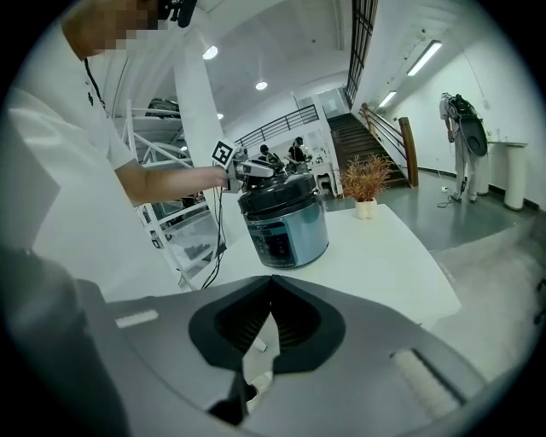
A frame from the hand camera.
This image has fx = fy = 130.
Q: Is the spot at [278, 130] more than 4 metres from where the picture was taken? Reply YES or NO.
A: YES
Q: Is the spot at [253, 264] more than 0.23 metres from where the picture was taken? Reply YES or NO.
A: YES
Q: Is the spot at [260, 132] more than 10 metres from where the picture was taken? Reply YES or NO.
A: NO
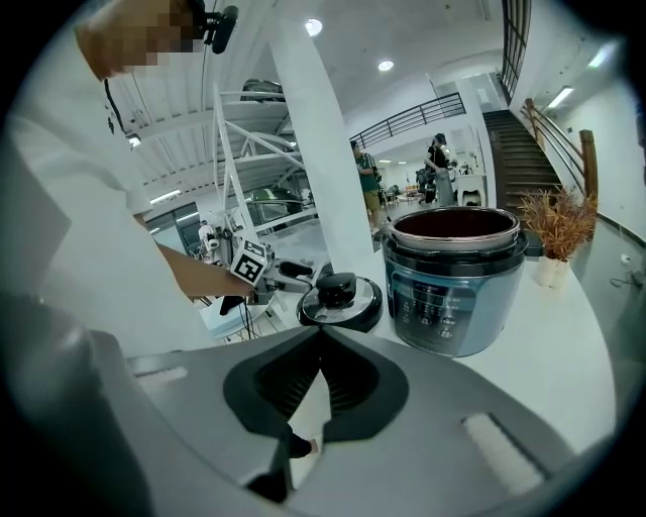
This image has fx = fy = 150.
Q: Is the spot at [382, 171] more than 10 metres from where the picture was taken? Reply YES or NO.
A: NO
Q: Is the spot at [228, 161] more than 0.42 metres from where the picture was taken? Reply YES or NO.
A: YES
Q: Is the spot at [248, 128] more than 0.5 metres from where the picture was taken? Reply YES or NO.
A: YES
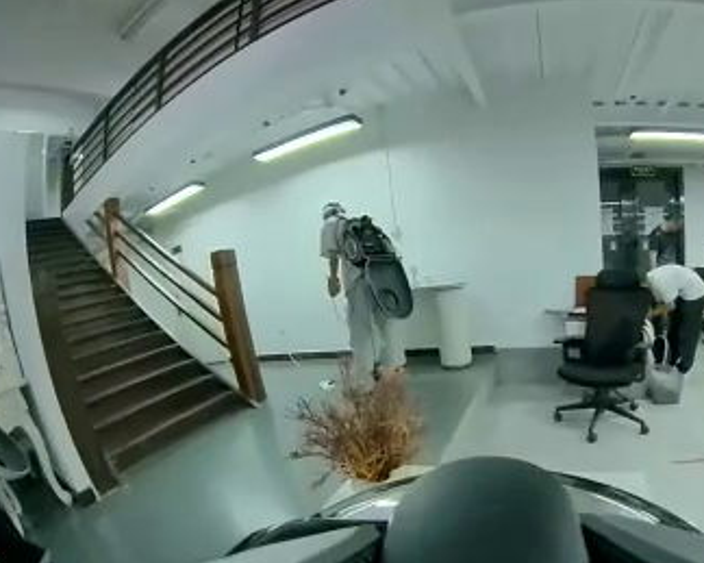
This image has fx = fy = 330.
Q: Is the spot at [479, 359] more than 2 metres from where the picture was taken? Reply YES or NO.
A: YES
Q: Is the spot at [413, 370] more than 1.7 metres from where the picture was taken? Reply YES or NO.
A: YES
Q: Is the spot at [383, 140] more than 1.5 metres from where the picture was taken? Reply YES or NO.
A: YES
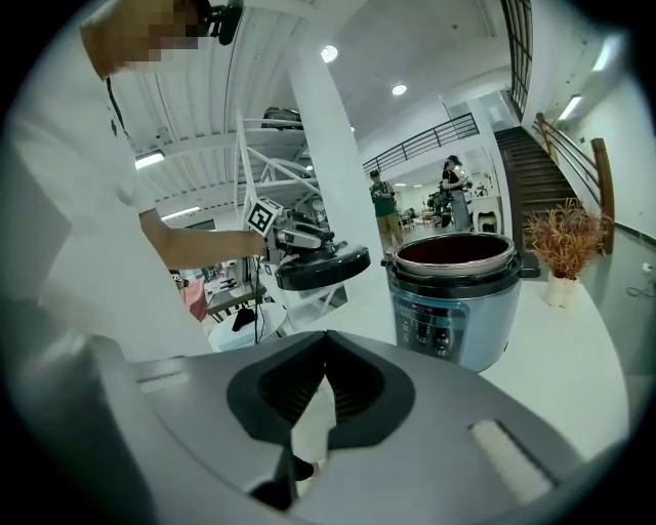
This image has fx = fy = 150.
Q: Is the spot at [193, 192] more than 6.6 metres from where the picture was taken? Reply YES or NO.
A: NO
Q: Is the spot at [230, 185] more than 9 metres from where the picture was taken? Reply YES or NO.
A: NO
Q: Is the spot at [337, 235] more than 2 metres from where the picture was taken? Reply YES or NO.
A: NO
